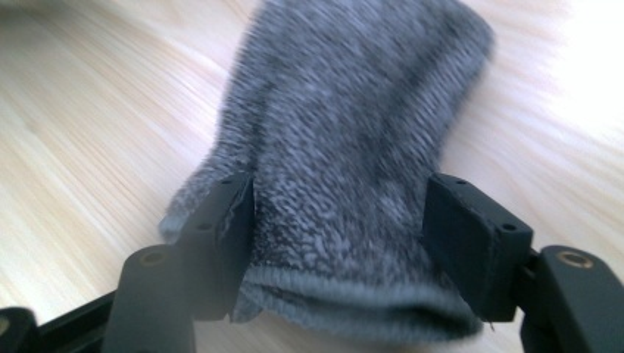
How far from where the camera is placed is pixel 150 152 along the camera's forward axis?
143 mm

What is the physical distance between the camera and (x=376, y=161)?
90mm

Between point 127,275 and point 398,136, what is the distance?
7.5cm

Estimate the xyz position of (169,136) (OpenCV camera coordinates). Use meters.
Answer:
(-0.065, -0.018, 0.146)

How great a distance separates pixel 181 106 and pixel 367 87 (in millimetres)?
97

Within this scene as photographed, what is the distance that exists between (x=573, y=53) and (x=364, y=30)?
12.8 centimetres

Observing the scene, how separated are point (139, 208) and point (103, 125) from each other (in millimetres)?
48

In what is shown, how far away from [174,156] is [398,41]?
10.3cm

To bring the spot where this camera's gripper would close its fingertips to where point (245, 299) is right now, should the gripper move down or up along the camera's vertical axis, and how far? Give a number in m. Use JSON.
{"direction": "down", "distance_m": 0.028}

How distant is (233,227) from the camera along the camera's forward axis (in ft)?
0.236

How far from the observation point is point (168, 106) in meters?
0.152

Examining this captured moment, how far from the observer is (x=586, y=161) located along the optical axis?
135 millimetres

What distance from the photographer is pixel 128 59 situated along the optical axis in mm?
165

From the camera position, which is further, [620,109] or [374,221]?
[620,109]

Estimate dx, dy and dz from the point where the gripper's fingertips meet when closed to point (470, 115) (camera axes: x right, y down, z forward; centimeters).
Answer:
(6.4, -3.4, 3.3)

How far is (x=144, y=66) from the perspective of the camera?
163 millimetres

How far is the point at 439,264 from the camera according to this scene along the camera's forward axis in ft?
0.267

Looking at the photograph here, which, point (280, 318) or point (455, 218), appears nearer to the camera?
point (455, 218)

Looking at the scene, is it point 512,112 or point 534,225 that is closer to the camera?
point 534,225

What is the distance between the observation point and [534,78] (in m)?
0.153

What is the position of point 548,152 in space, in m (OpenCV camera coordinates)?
(0.103, -0.010, 0.137)

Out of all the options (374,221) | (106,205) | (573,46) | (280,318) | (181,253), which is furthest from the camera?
(573,46)

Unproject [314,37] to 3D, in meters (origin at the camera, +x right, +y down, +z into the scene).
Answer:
(0.001, -0.046, 0.106)

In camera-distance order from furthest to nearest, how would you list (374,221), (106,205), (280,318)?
1. (106,205)
2. (280,318)
3. (374,221)

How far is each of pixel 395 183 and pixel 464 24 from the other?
0.204 feet

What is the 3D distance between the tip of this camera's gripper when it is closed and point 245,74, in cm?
5.4

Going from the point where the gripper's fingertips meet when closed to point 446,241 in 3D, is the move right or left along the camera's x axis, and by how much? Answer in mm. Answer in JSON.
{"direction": "right", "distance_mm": 25}
